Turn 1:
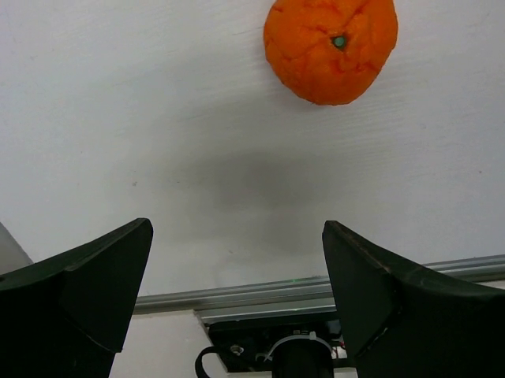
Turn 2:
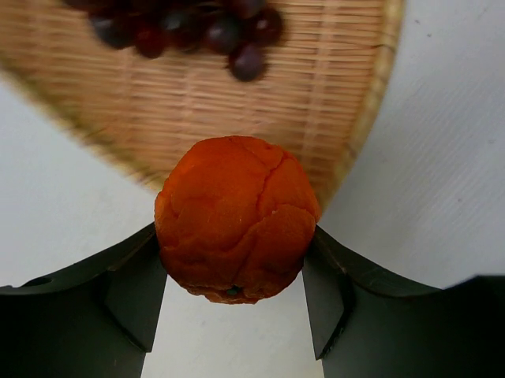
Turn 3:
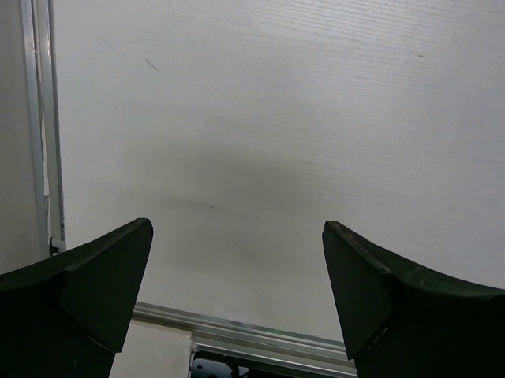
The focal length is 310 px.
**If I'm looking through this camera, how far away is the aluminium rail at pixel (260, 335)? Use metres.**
0.352m

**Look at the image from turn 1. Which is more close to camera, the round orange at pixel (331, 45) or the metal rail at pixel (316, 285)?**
the round orange

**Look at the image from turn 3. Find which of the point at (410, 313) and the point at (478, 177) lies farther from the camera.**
the point at (478, 177)

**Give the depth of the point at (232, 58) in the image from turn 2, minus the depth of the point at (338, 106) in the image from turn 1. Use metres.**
-0.045m

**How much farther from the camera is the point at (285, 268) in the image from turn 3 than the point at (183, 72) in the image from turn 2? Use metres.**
0.132m

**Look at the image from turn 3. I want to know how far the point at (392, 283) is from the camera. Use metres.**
0.077m

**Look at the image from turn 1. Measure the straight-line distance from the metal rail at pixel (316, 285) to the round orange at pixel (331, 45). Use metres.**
0.232m

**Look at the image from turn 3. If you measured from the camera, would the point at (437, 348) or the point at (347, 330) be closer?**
the point at (437, 348)

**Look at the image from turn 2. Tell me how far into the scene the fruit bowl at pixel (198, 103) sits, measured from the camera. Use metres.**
0.189m

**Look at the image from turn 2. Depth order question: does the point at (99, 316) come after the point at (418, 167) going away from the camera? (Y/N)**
N

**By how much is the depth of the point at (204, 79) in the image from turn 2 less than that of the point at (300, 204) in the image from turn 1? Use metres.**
0.069m

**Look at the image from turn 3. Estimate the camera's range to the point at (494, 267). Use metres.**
0.293m

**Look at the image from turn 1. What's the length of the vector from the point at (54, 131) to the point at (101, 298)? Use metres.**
0.190m

